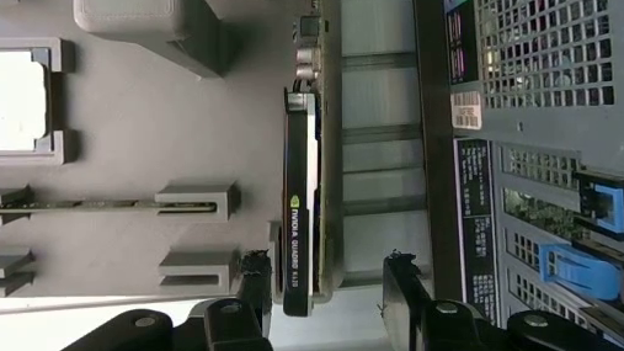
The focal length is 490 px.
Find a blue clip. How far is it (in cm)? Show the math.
Location: (591, 277)
Edge pixels: (539, 257), (620, 287)
Apparent size = √((620 - 539)² + (287 - 257)²) = 86 px
Physical size ≈ 2.3 cm
Depth = focal length × physical size / apparent size = 490 × 2.3 / 86 = 13.1 cm
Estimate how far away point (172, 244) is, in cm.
26.0
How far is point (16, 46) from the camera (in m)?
0.245
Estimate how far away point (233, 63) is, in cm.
25.9
